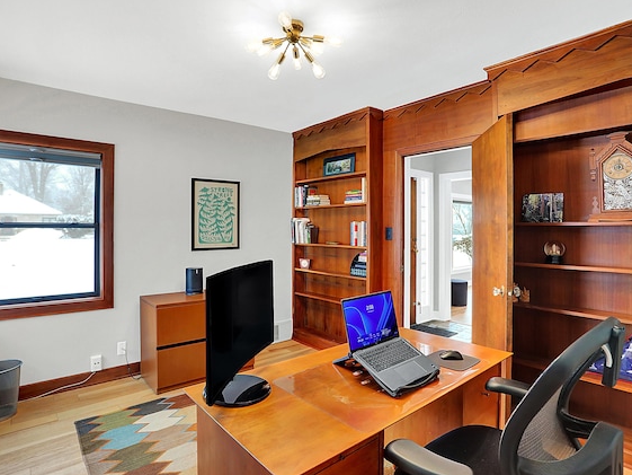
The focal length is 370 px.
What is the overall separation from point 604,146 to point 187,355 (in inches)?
138

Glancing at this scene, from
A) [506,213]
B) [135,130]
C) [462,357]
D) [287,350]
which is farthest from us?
[287,350]

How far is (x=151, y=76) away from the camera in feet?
9.28

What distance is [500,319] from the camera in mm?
2382

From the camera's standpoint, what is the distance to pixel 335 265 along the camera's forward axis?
430 centimetres

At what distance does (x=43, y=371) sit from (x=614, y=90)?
4.54 metres

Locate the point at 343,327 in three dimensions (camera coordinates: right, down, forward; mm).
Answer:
(303, 1007, 4134)

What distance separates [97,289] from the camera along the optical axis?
11.2 feet

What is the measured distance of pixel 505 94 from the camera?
255cm

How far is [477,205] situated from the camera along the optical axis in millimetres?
2607

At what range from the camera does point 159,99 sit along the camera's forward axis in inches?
132

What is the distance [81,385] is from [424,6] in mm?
3769

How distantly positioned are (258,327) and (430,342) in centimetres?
97

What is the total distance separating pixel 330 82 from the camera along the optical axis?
2.94 m

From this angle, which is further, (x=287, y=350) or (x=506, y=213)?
(x=287, y=350)

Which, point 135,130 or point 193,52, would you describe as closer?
point 193,52

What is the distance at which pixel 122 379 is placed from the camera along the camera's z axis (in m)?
3.36

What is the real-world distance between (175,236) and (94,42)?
182 cm

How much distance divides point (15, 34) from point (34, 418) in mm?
2552

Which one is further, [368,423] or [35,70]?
[35,70]

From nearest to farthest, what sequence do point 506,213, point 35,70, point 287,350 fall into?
point 506,213
point 35,70
point 287,350

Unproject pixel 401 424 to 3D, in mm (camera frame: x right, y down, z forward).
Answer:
(447, 975, 1922)

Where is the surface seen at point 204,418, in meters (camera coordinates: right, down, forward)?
(-0.40, 0.65, 1.34)
